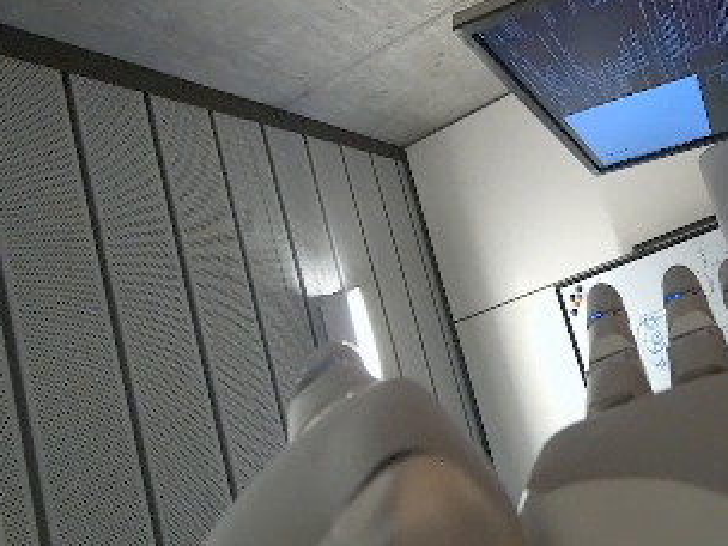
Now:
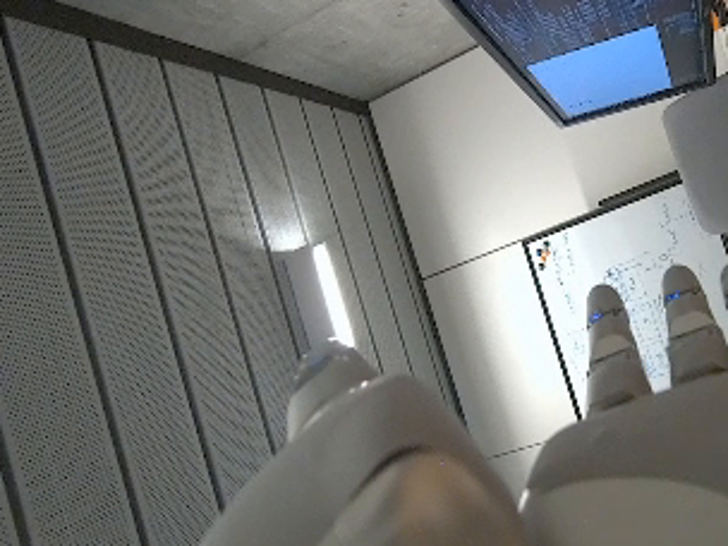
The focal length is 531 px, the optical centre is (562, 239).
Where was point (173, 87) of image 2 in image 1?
[221, 136]
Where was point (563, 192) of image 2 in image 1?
[597, 238]
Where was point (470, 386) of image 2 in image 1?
[500, 434]
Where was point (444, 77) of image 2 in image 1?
[478, 122]
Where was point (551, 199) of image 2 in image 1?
[585, 245]
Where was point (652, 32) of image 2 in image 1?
[692, 82]
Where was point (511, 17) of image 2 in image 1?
[549, 70]
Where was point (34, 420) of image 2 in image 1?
[71, 468]
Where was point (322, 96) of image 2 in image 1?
[360, 143]
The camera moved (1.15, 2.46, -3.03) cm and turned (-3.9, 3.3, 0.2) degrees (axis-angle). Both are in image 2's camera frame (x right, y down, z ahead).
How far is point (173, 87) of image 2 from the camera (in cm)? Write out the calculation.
Match in image 1: (221, 136)
Lens distortion: small, but non-square pixels can throw off triangulation
Depth by eye ≈ 169.8 cm
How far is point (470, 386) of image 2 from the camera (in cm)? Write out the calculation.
Match in image 1: (500, 434)
Lens distortion: small, but non-square pixels can throw off triangulation
Depth by eye ≈ 249.9 cm
